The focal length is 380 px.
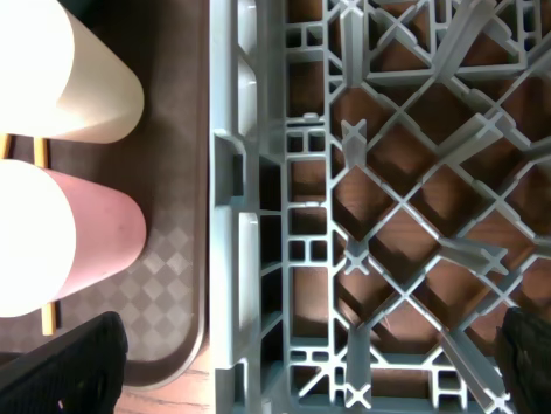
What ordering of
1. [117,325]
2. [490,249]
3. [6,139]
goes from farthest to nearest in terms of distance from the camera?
[6,139], [490,249], [117,325]

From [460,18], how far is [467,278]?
147 millimetres

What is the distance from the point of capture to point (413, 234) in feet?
0.763

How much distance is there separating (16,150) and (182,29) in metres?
0.153

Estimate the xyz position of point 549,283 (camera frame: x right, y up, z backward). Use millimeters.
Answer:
(164, -46, -214)

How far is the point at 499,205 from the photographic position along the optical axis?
200 mm

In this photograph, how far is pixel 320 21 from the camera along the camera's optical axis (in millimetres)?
234

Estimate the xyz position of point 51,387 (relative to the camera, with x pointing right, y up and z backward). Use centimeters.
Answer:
(-4.3, -3.5, -7.7)

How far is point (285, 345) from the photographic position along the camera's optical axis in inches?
9.06

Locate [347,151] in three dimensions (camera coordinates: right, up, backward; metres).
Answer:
(0.032, 0.025, -0.168)

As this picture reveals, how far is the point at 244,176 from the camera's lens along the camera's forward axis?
175 mm

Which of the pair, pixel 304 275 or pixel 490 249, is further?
pixel 304 275

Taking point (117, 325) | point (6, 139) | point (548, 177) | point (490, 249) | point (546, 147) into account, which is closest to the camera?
point (117, 325)

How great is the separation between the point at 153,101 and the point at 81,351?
21.8 cm

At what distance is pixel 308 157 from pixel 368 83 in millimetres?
59

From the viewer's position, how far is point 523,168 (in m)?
0.204

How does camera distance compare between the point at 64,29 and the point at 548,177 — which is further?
the point at 548,177

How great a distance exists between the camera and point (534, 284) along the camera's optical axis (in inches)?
8.49

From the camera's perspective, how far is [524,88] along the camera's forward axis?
0.721 ft

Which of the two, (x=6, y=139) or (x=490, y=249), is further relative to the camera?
(x=6, y=139)

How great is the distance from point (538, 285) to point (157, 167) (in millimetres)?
257

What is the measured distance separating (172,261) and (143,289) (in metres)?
0.029

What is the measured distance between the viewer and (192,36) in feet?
0.875
